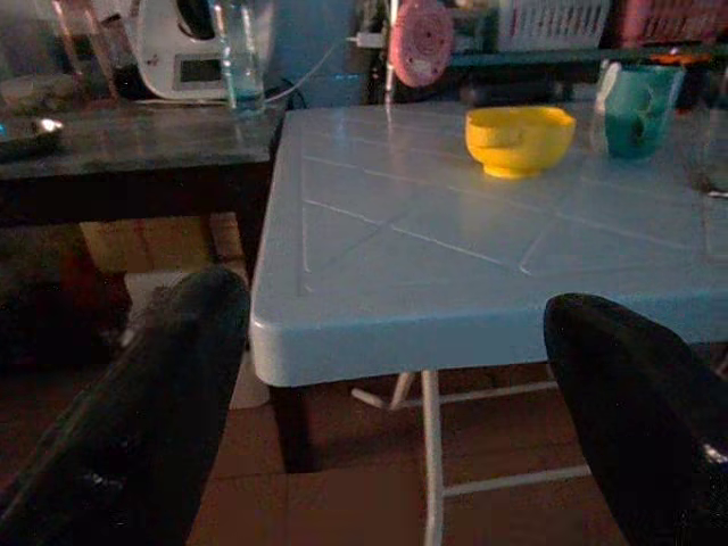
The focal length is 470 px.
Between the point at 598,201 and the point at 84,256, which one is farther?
the point at 84,256

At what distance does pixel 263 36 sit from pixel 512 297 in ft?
2.804

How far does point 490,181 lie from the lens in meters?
0.447

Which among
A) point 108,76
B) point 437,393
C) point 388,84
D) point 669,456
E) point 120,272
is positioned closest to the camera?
point 669,456

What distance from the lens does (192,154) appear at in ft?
1.967

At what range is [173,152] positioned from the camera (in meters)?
0.602

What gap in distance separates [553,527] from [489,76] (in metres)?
0.840

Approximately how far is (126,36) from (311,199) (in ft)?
2.978

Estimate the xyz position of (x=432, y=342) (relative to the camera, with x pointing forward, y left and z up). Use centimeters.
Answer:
(24.5, -3.5, -3.8)

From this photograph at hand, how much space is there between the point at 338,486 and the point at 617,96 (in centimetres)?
83.5

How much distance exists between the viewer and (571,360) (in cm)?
9.0

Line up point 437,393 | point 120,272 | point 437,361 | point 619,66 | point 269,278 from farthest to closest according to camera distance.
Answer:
point 120,272
point 437,393
point 619,66
point 269,278
point 437,361

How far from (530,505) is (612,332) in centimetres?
94.8

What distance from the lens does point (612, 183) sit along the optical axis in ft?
1.407

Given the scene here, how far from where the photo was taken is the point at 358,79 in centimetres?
115.3

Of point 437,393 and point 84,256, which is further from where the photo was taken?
point 84,256

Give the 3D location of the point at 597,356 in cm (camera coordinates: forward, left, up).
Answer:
(8.0, -4.0, -1.5)

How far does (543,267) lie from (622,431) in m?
0.231

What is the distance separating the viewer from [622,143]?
48.4cm

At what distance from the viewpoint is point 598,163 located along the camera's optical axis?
0.486 meters

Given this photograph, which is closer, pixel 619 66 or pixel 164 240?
pixel 619 66

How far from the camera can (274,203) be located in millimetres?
416

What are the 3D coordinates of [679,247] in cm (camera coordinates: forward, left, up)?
(30.9, -21.1, 1.6)
